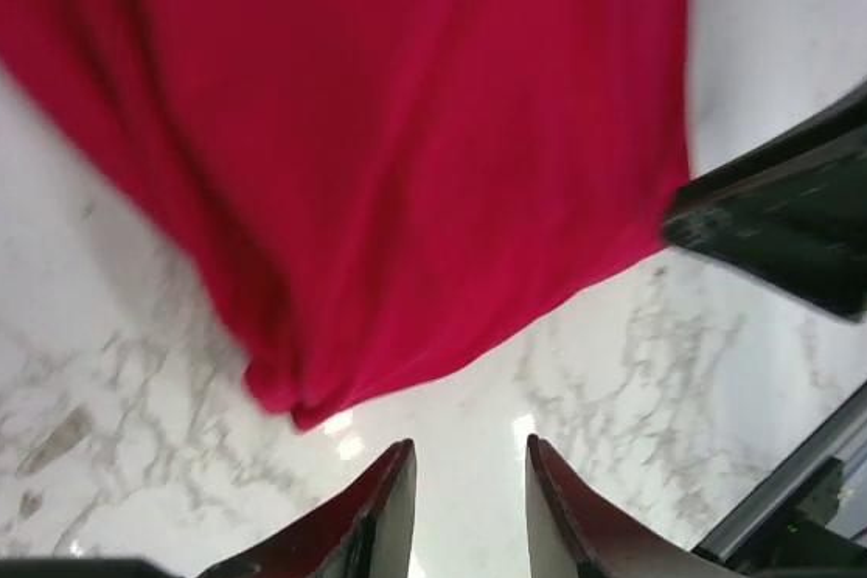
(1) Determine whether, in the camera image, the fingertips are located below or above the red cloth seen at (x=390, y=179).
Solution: In the camera image, the fingertips are below the red cloth seen at (x=390, y=179).
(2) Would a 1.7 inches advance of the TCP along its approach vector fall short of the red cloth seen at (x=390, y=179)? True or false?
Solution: True
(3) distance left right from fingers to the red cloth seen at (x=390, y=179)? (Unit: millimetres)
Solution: The lateral offset of the red cloth seen at (x=390, y=179) from the gripper fingertips is 26 millimetres left.
